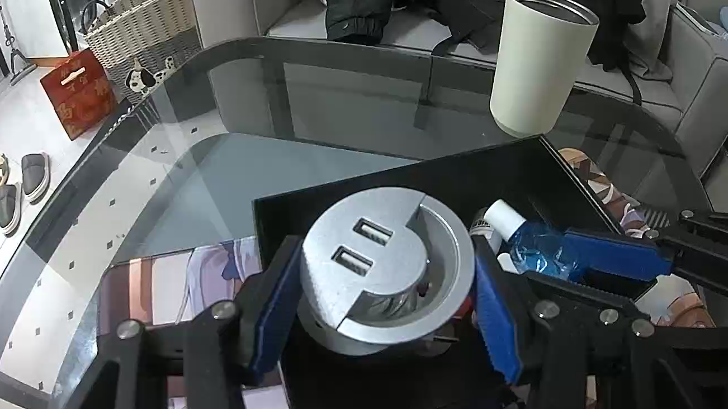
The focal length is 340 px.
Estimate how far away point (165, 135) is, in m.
0.320
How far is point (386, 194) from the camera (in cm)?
12.3
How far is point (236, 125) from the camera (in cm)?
34.0
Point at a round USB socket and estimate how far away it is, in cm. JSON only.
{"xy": [386, 277], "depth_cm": 10.4}
